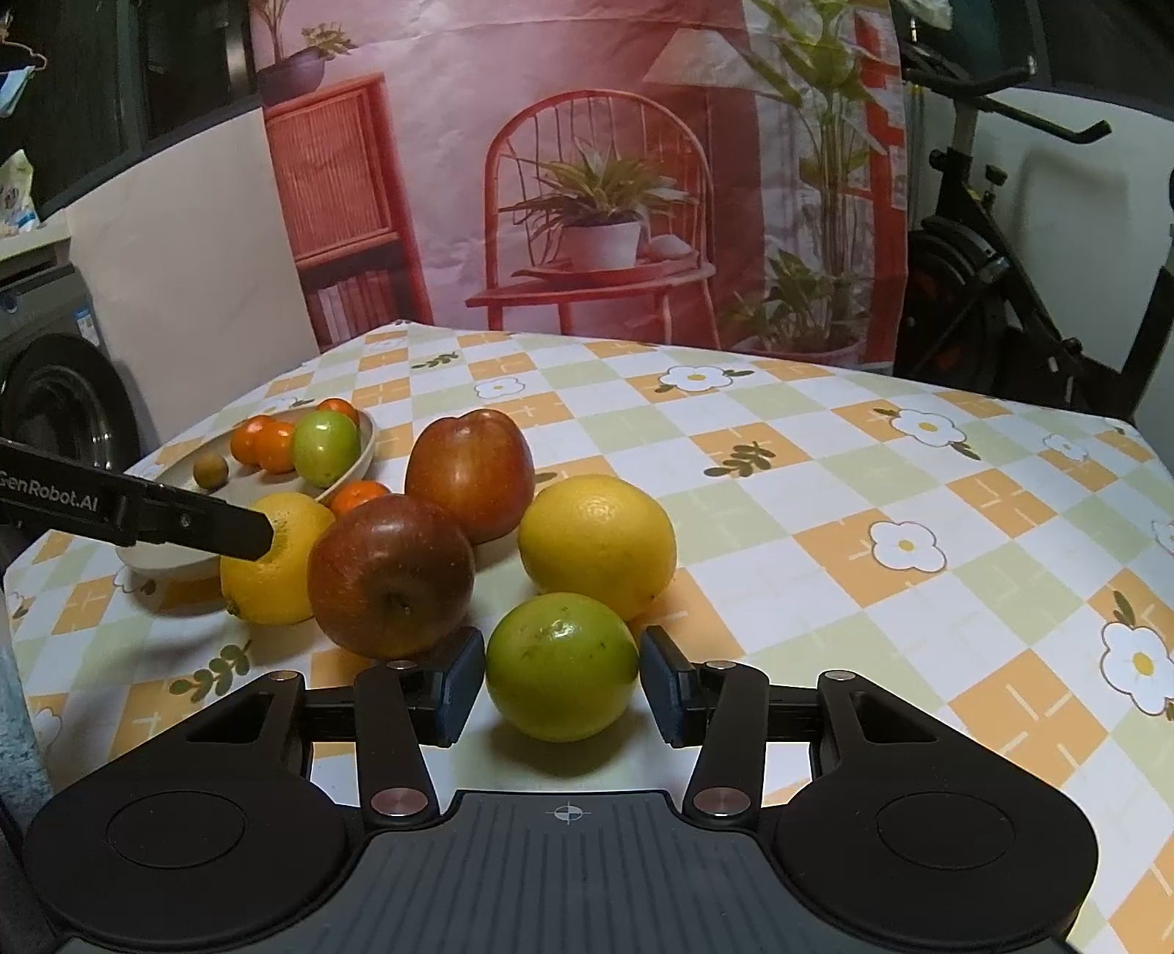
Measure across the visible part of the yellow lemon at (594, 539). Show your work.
Actual size ≈ 5.9 cm
Opposite edges: (524, 514), (674, 569)
Size in pixels = √((674 - 524)² + (569 - 514)²) = 160 px
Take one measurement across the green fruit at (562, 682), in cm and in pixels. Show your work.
Actual size ≈ 4.0 cm
Opposite edges: (562, 593), (562, 741)
Size in pixels = 741 - 593 = 148 px
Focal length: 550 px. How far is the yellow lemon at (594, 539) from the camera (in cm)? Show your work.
Distance = focal length · actual size / size in pixels = 550 · 5.9 / 160 = 20.3 cm
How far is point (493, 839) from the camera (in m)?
0.052
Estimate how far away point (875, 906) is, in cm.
3.6
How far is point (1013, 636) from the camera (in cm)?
16.3
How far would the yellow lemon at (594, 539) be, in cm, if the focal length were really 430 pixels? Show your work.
Distance = focal length · actual size / size in pixels = 430 · 5.9 / 160 = 15.9 cm
